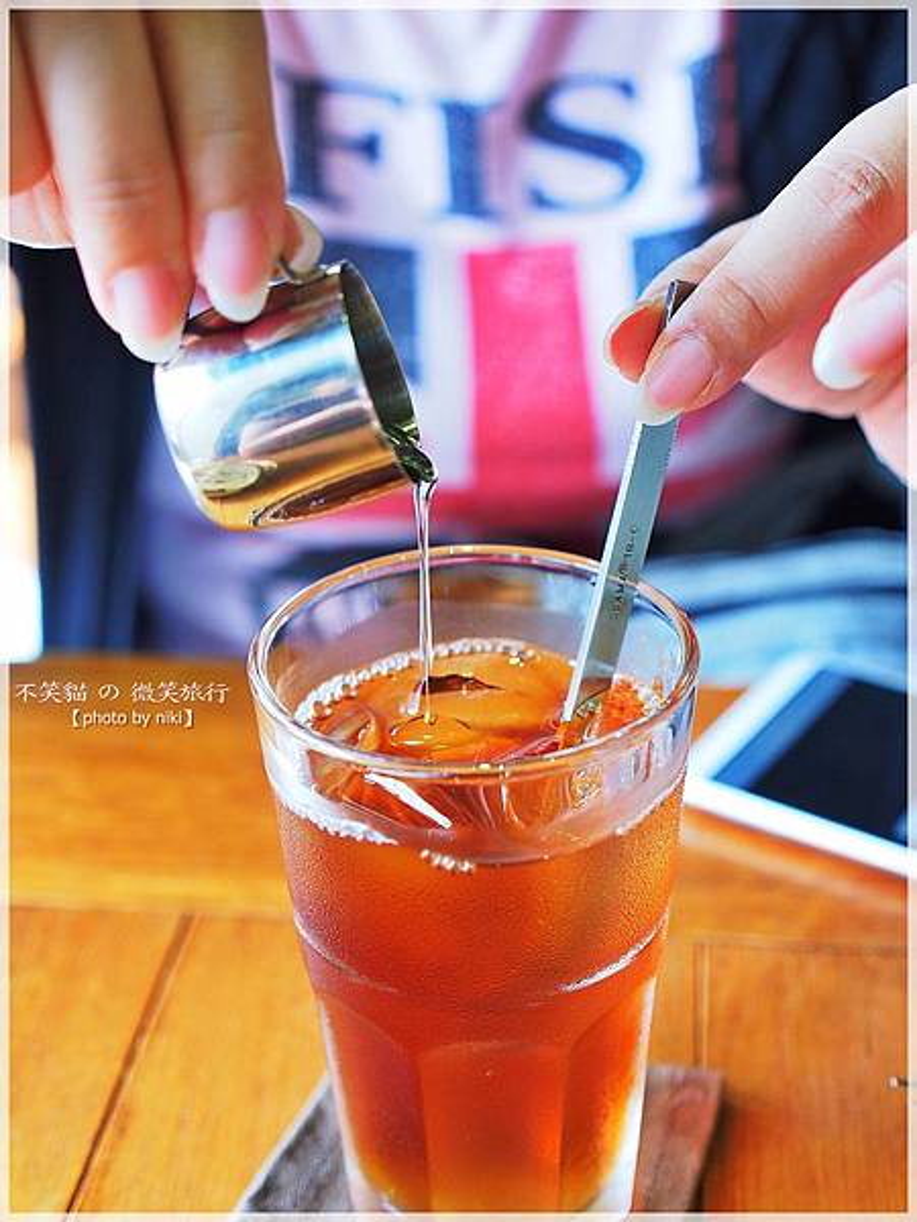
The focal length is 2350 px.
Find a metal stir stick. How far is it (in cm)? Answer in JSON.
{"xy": [624, 550], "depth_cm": 47.3}
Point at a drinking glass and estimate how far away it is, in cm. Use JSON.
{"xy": [481, 895], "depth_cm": 45.7}
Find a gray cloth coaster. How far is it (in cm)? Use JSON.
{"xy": [655, 1176], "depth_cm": 51.4}
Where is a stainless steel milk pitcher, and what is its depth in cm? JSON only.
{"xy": [290, 406], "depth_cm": 46.8}
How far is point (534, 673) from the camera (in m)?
0.516
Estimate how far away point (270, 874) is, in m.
0.602
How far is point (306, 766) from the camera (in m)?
0.462
